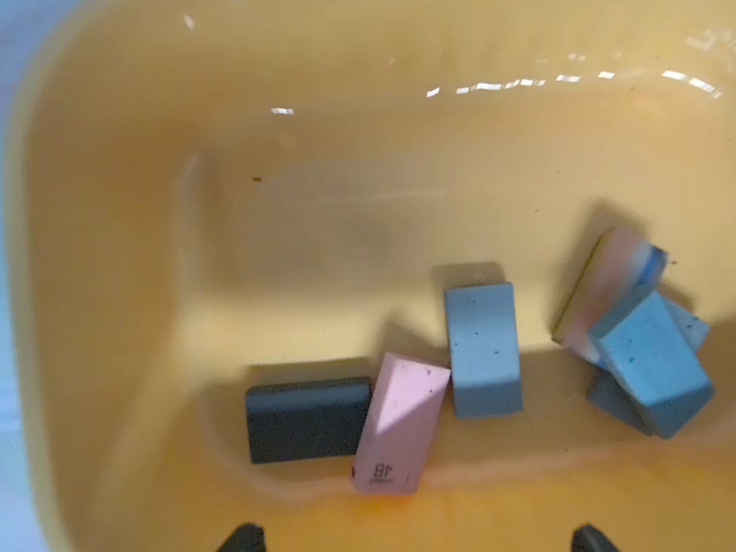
> Tell me how wide the pink eraser @ (404, 400) is.
24 millimeters
> how long the grey-blue eraser @ (482, 306) in real life
43 millimeters
> 13 millimeters wide hole, the grey-blue eraser @ (482, 306) pass or not
Nope
> Quick question, how long is the teal eraser @ (640, 343)?
45 millimeters
> Can the hand, opened 10 millimeters, get around the teal eraser @ (640, 343)?
Nope
> how far the teal eraser @ (640, 343) from the grey-blue eraser @ (482, 306)
52 millimeters
